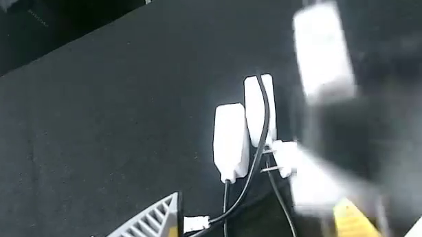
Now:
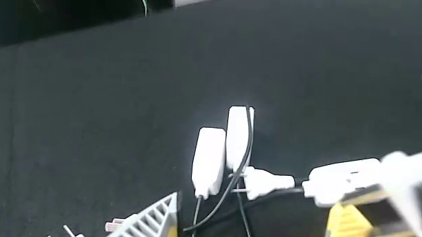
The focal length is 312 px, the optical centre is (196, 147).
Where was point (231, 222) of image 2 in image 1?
[267, 206]
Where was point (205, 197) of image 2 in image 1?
[232, 181]
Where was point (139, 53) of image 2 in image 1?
[143, 43]
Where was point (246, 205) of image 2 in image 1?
[280, 183]
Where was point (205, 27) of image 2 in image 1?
[207, 0]
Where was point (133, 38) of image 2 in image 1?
[135, 29]
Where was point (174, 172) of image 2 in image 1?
[195, 161]
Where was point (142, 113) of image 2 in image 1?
[154, 105]
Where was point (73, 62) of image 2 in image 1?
[81, 68]
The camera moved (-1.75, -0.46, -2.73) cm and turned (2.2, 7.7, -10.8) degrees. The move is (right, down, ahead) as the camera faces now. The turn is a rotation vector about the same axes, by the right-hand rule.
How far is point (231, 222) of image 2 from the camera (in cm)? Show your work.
Match in image 1: (267, 206)
Lens distortion: small
Without the rotation = (267, 206) rotated by (-2.2, -7.7, 10.8) degrees = (211, 225)
Shift in x = 211 - 231 = -20 px
Pixels from centre = 211 - 196 = 15 px
Depth = (focal length · move right - pixels from centre · move ahead) / shift = (312 · (-1.75) - 15 · (-2.73)) / (-20) = (-546 - (-40.95)) / (-20) = -505.05 / (-20) = 25.3 cm
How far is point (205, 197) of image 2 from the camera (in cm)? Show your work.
Match in image 1: (232, 181)
Lens distortion: small
Without the rotation = (232, 181) rotated by (-2.2, -7.7, 10.8) degrees = (182, 195)
Shift in x = 182 - 205 = -23 px
Pixels from centre = 182 - 196 = -14 px
Depth = (focal length · move right - pixels from centre · move ahead) / shift = (312 · (-1.75) - (-14) · (-2.73)) / (-23) = (-546 - 38.22) / (-23) = -584.22 / (-23) = 25.4 cm
